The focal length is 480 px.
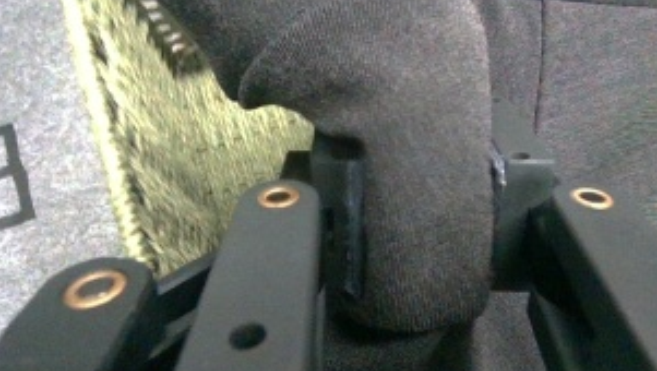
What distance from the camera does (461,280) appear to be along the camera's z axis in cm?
8.4

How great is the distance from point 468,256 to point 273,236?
3.6cm

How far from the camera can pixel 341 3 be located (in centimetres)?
8.1

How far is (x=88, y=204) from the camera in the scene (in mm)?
950

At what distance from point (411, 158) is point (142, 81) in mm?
158

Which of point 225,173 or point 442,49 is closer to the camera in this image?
point 442,49

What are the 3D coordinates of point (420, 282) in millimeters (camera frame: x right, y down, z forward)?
(17, 17, 84)

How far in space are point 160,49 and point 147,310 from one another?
0.216 m

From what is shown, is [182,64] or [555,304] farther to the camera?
[182,64]

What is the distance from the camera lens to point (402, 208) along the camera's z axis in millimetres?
83

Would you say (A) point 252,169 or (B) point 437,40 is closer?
(B) point 437,40

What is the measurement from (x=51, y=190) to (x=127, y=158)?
92.3 cm

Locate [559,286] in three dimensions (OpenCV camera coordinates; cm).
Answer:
(3.8, 1.7, 7.5)

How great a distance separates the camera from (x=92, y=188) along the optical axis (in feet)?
3.144

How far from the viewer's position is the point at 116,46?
0.617 ft

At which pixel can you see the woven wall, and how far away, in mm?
(164, 129), 214 mm

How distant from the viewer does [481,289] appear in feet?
0.280

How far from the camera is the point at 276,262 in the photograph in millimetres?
65
